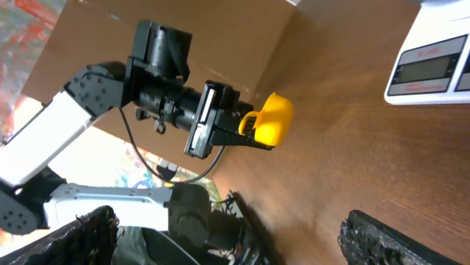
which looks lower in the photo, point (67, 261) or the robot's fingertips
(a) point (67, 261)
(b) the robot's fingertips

(a)

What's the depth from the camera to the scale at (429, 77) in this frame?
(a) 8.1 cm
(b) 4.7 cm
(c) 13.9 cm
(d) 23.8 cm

(d)

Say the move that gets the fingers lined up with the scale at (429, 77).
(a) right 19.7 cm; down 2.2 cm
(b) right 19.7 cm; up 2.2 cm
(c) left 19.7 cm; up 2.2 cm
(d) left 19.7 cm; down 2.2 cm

(b)

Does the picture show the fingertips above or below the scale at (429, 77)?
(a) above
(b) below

(b)

